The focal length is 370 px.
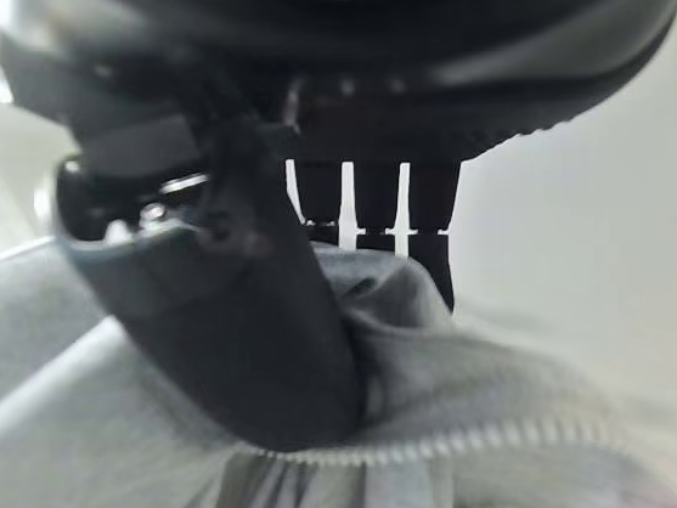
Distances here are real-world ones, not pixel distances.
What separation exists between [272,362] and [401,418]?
0.026 metres

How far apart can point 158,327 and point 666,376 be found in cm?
70.6

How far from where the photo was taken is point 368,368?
0.226 feet

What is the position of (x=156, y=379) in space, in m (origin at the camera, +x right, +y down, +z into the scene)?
(-0.031, 0.022, 0.064)

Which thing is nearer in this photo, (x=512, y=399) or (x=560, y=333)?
(x=512, y=399)

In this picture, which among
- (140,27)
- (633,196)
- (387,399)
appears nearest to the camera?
(140,27)

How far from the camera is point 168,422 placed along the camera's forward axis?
0.061 metres

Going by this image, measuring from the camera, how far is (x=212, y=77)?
0.154 ft

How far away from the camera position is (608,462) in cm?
7.5

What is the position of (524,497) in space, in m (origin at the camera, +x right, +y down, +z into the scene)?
(0.041, 0.053, 0.076)

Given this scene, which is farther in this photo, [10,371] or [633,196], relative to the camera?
[633,196]

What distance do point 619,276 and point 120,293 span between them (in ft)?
2.150

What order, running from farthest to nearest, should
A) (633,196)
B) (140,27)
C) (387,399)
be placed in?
1. (633,196)
2. (387,399)
3. (140,27)

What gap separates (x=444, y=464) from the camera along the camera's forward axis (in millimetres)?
70

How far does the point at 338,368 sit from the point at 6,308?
0.072 metres

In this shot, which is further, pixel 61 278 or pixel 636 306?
pixel 636 306

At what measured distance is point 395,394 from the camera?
0.219 feet

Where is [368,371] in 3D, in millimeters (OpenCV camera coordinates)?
(6, 23, 69)

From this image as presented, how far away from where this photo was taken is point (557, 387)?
6.1 cm

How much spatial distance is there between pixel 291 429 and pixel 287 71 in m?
0.055

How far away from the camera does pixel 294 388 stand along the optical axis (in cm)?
5.9

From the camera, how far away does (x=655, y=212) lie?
19.16 inches
